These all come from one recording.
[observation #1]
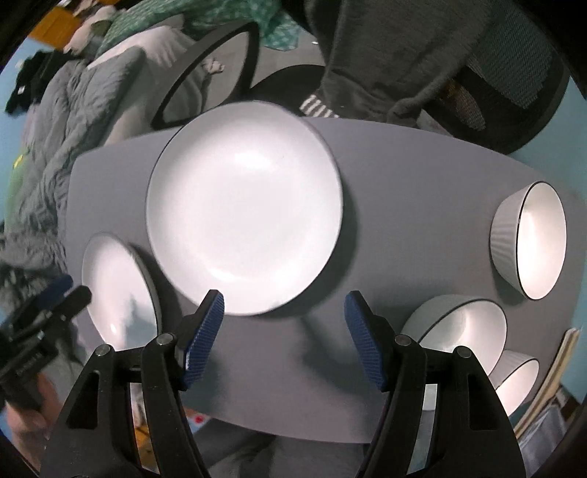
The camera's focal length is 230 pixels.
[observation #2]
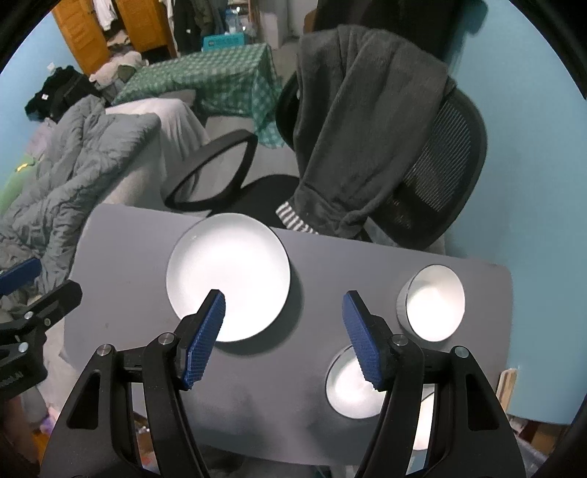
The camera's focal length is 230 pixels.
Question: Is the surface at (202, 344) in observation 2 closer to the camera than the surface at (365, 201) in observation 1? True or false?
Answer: true

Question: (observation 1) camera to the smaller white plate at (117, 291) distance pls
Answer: 24.4 cm

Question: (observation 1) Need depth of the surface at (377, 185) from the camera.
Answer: 18.1 cm

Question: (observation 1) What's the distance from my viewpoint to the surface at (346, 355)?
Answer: 19.5 cm

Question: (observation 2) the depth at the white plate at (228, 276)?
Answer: 31.6 cm

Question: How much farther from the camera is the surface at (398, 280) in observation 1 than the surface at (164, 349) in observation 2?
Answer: 11.5 cm

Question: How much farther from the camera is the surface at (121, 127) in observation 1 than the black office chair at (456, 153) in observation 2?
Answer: 28.1 cm

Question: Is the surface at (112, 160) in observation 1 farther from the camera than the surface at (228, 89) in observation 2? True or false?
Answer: false

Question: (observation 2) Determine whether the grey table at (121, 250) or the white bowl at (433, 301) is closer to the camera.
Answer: the white bowl

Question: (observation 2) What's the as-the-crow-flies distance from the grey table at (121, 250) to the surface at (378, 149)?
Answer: 51.4 cm

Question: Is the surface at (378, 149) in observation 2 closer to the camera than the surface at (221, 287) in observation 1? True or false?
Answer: false

